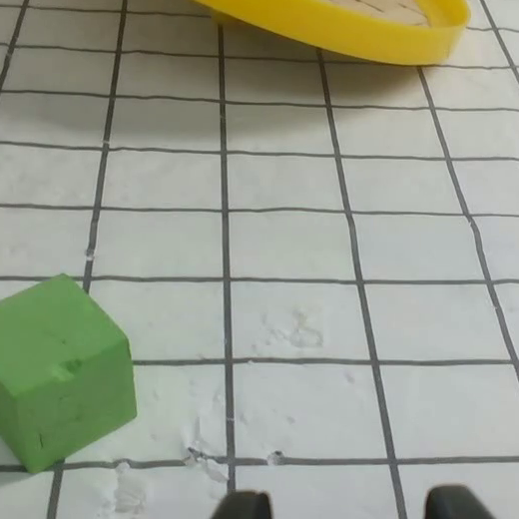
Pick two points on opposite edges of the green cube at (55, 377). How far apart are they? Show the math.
True size ≈ 4.6 cm
Opposite edges: (14, 295), (88, 443)
Size in the image = √((88 − 14)² + (443 − 295)²) = 165 px
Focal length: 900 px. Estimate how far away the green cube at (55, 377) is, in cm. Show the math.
Depth = focal length × true size ÷ size in the image = 900 × 4.6 ÷ 165 = 25.1 cm
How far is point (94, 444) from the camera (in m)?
0.259
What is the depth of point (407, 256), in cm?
33.1
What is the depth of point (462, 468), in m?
0.263
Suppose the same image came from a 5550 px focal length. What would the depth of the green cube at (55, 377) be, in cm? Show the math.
Depth = focal length × true size ÷ size in the image = 5550 × 4.6 ÷ 165 = 154.7 cm
